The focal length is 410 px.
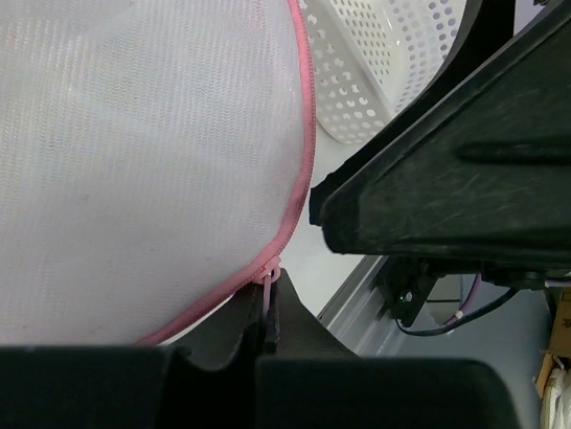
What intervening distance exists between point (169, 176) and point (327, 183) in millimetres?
67

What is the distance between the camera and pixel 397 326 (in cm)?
42.1

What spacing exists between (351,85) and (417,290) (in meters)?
0.24

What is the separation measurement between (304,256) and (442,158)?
256mm

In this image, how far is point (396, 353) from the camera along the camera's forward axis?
16.31 inches

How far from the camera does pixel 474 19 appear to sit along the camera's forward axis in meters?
0.16

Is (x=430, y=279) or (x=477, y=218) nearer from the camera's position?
(x=477, y=218)

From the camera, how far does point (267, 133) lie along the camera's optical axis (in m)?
0.12

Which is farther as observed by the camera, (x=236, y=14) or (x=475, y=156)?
(x=236, y=14)

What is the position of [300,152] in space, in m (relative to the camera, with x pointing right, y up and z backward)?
(0.005, 0.019, -0.125)

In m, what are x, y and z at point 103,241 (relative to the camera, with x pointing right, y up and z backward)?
(-0.050, -0.007, -0.113)

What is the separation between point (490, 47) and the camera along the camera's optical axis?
0.16 m

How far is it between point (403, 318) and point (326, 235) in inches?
13.76

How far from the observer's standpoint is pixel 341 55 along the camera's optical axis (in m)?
0.29

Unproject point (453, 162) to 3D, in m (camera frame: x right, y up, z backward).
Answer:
(0.039, 0.012, -0.095)

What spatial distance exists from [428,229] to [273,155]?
0.05 m

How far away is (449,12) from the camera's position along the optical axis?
444 mm

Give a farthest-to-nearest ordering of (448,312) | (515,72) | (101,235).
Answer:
1. (448,312)
2. (101,235)
3. (515,72)

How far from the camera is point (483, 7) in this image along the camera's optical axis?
0.510 feet

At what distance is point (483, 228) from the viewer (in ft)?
0.31

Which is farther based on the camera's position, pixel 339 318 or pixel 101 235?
pixel 339 318

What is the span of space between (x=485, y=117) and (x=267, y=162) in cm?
5.9

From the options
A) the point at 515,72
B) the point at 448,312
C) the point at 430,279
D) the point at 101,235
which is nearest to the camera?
the point at 515,72
